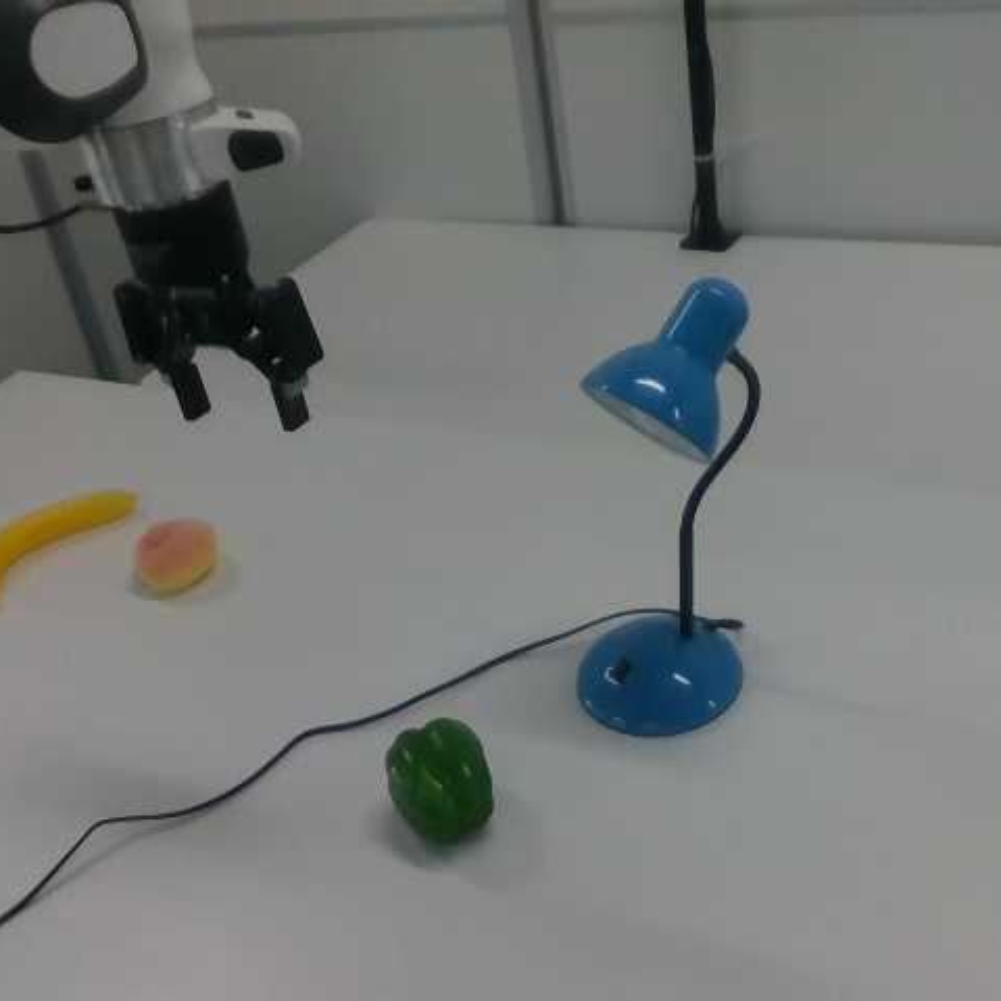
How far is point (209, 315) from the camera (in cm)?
82.5
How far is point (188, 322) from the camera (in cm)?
84.9
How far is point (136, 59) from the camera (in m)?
0.707
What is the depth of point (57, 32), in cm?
66.0
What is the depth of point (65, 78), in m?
0.668
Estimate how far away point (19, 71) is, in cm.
65.1
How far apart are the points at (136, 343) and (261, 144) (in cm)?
18.7
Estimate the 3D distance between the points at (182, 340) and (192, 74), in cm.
18.8
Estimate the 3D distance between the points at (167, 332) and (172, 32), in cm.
20.1
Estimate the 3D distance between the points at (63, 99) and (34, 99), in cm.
1.5
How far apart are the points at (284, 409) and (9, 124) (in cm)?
25.4
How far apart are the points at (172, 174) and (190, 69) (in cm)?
6.4
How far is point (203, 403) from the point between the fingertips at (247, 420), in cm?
4.4
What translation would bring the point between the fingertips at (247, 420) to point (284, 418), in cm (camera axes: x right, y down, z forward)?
3.4, 0.1, -3.6
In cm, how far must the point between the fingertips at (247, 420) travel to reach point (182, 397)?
5.0
